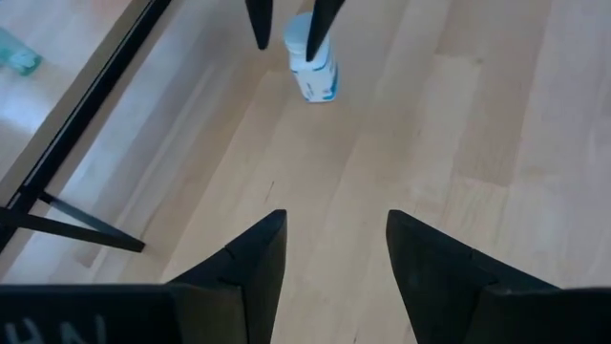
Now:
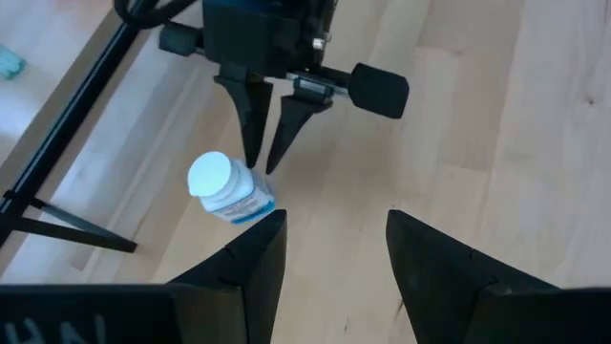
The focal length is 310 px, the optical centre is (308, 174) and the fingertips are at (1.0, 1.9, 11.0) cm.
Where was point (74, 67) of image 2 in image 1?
[90, 63]
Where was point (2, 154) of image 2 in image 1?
[16, 151]
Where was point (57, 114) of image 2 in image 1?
[68, 111]
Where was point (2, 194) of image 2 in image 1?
[16, 188]
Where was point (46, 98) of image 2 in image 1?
[60, 97]
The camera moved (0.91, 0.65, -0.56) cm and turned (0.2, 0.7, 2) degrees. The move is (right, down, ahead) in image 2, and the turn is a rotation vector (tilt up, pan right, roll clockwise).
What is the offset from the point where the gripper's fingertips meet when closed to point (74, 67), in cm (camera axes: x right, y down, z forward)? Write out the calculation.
In image 1: (90, 63)
Lens distortion: small
Without the rotation = (90, 63) rotated by (-0.2, -0.7, -2) degrees = (81, 71)
Parallax in x = 81 − 74 = 7 px, too small to triangulate
Depth by eye ≈ 24.7 cm
Right of the camera ≈ -18.9 cm
Down from the camera ≈ -8.7 cm
From the fingertips = (right, down, depth) − fingertips = (-18.9, -8.7, 24.7) − (1.0, 1.9, 11.0) = (-19.9, -10.6, 13.7) cm
Would closing now pinch that exact spot? no
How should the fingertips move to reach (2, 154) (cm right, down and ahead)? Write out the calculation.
In image 1: (16, 151)
Lens distortion: small
Without the rotation = (16, 151) rotated by (-0.2, -0.7, -2) degrees = (8, 162)
Parallax in y = 162 − 154 = 8 px, too small to triangulate
Depth by eye ≈ 22.4 cm
Right of the camera ≈ -22.4 cm
Down from the camera ≈ -1.5 cm
From the fingertips = (right, down, depth) − fingertips = (-22.4, -1.5, 22.4) − (1.0, 1.9, 11.0) = (-23.4, -3.4, 11.4) cm
Would closing now pinch that exact spot? no
